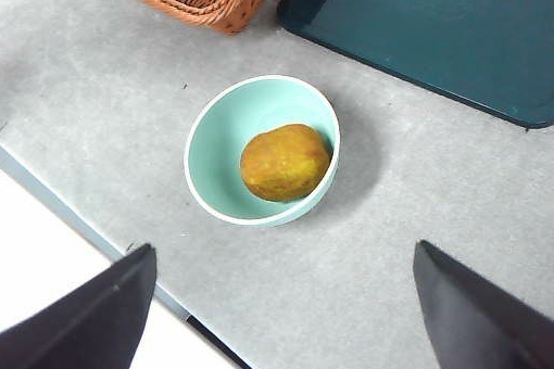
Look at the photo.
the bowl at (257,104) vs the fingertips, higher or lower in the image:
higher
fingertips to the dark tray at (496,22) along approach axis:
30.8 centimeters
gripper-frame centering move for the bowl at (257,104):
left by 2.3 centimeters / down by 4.8 centimeters
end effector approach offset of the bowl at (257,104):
29.0 centimeters
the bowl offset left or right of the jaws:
left by 2.3 centimeters
